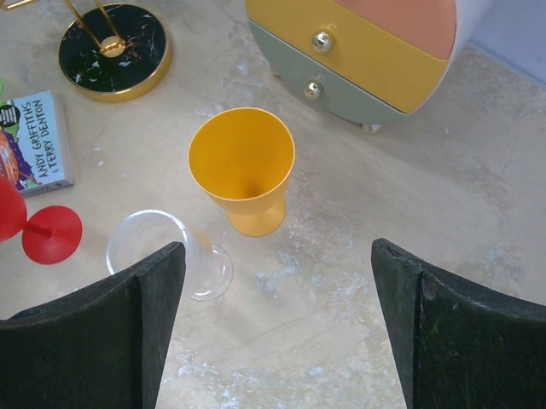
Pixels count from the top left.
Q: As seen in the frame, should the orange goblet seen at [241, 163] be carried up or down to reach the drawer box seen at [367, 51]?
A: up
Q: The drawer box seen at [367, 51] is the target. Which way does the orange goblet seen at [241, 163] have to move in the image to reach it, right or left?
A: right
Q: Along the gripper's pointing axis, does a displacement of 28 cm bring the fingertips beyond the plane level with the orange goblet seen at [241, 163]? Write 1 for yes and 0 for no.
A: 1
